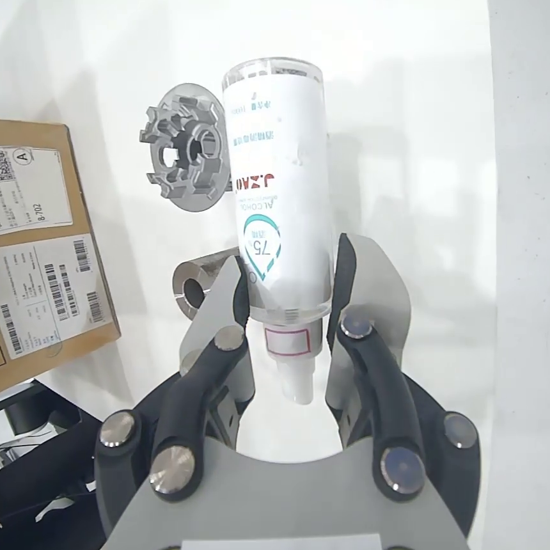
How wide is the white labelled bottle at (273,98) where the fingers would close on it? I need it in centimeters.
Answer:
Around 3.3 centimeters.
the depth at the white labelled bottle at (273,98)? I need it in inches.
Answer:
Around 3.5 inches.
